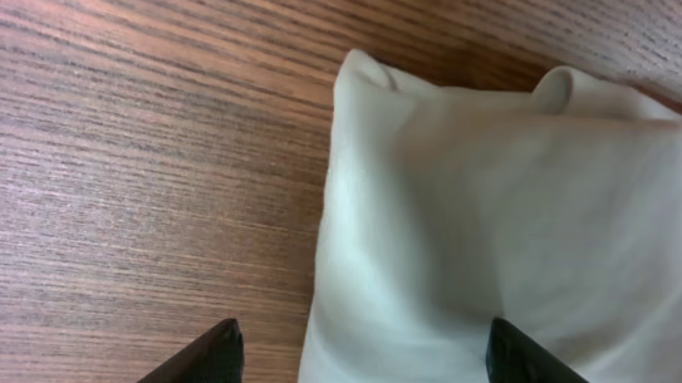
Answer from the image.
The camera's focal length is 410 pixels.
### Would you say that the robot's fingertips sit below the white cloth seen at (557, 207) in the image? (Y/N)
Y.

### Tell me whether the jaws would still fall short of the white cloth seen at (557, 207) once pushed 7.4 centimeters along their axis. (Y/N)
N.

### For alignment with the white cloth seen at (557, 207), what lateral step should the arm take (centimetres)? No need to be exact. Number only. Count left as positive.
-6

